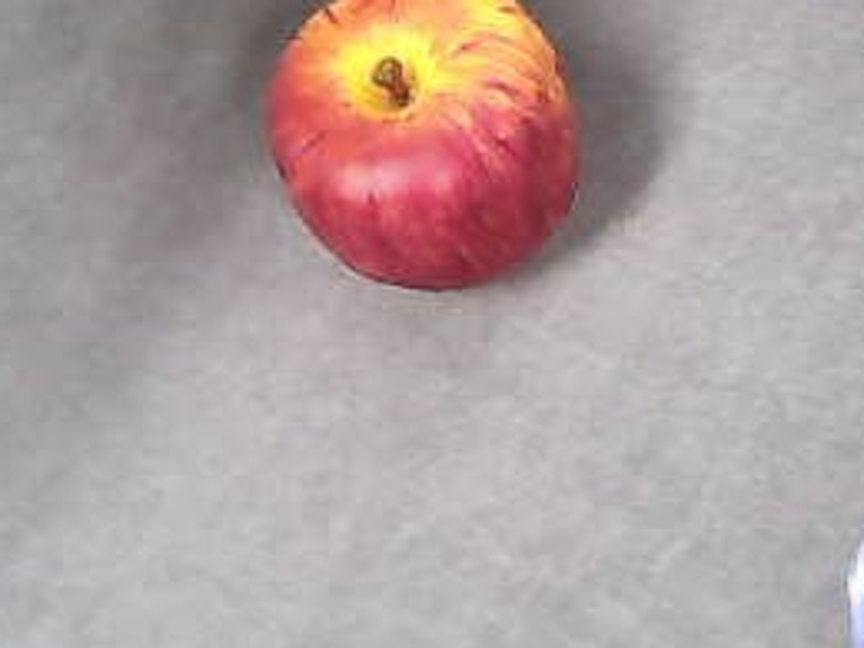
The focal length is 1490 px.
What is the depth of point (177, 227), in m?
0.403
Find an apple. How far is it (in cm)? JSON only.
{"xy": [420, 104], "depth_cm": 32.6}
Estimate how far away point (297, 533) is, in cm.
36.5
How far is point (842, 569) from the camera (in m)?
0.331
